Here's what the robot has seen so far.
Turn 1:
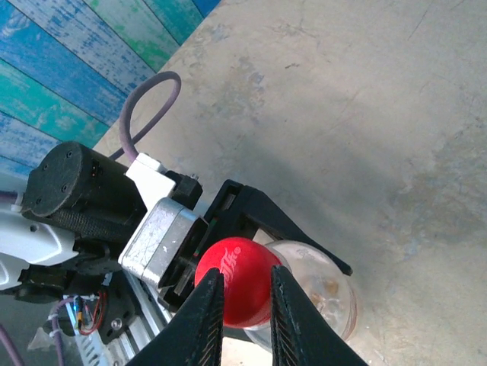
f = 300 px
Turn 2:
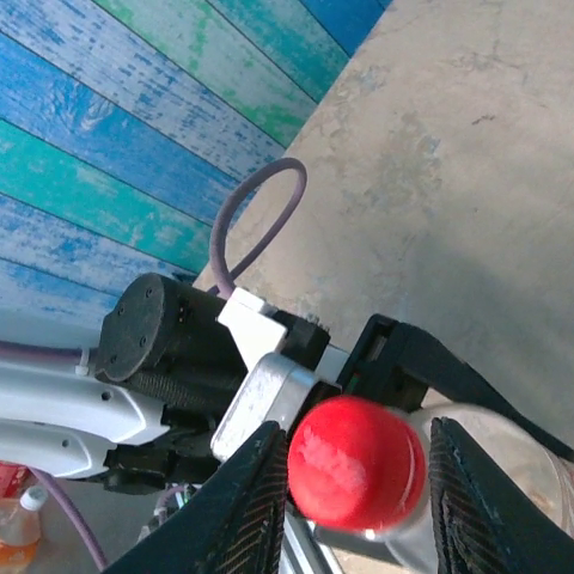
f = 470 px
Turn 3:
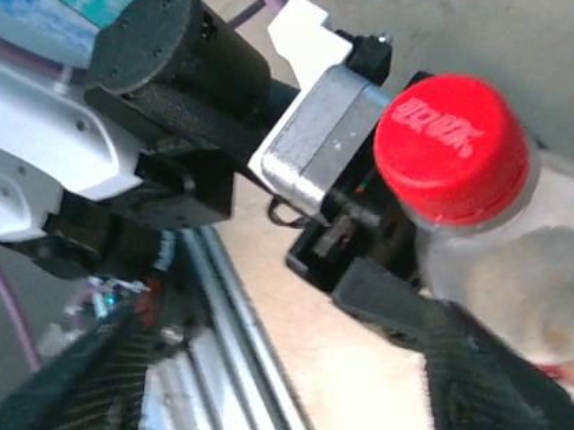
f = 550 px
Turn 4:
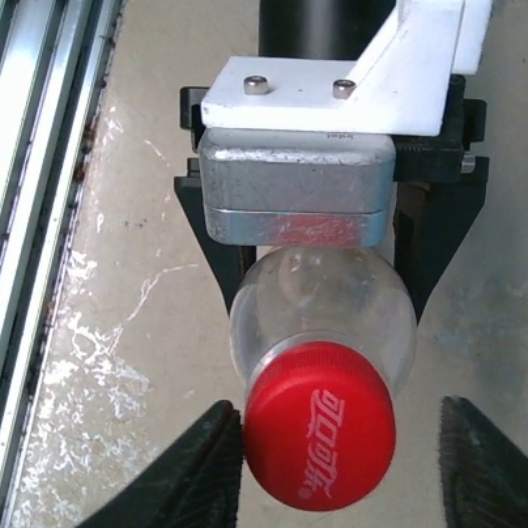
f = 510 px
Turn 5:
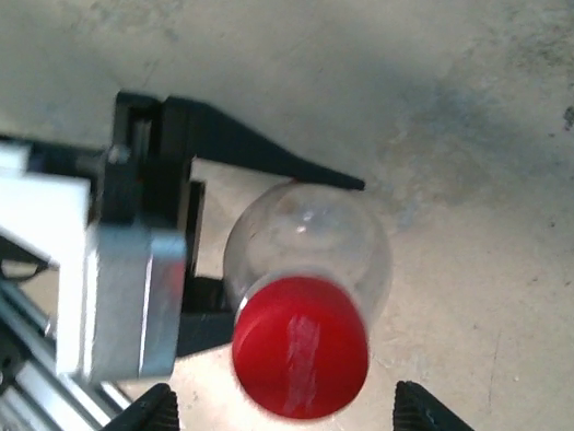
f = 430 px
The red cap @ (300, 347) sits 8.7 centimeters from the camera.
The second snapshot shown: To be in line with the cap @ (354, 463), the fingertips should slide 0.1 centimeters to the left.
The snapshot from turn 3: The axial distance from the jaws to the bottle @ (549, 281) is 4.9 centimeters.
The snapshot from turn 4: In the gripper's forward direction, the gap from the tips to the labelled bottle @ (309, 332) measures 1.7 centimeters.
